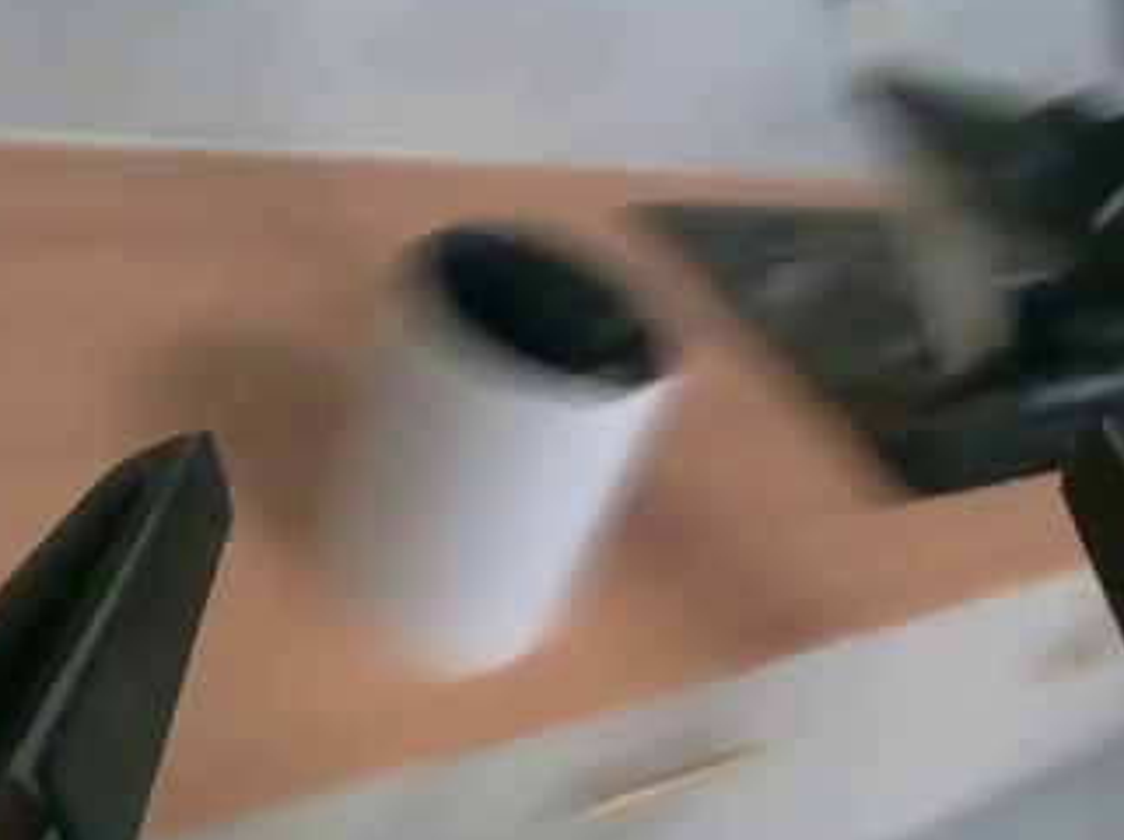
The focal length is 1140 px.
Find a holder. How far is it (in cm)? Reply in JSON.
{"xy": [484, 446], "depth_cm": 54.6}
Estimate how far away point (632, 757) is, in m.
0.720
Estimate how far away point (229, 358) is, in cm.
77.3
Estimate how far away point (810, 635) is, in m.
0.792
